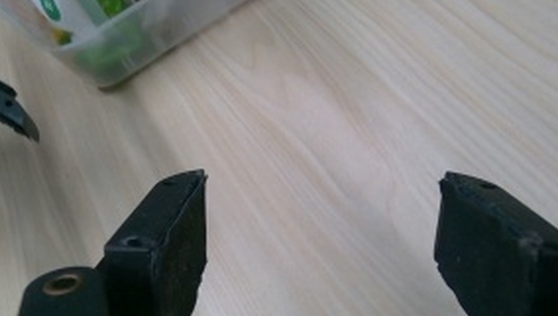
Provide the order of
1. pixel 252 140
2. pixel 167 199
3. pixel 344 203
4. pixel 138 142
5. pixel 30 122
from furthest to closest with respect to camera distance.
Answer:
pixel 138 142 → pixel 252 140 → pixel 344 203 → pixel 30 122 → pixel 167 199

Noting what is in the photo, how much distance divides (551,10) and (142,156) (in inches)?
10.22

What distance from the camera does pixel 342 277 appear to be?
0.664 feet

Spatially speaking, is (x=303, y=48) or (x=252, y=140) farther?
(x=303, y=48)

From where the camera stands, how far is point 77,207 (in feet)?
0.859

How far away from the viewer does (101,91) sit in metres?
0.307

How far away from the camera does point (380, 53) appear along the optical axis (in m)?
0.263

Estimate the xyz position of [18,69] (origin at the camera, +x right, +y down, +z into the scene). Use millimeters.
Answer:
(-208, -71, 342)

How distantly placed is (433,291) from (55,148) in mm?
252

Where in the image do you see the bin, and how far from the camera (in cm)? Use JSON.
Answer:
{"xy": [189, 0], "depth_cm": 27.9}

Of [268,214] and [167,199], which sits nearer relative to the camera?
[167,199]

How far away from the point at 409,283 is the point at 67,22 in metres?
0.241

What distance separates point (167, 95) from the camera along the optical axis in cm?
29.0

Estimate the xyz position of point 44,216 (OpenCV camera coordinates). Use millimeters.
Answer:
(-146, 37, 264)

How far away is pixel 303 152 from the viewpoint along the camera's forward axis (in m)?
0.242

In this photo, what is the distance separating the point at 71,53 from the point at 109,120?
5.0 centimetres

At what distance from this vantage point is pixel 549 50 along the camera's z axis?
237mm

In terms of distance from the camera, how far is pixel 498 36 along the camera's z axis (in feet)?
0.817
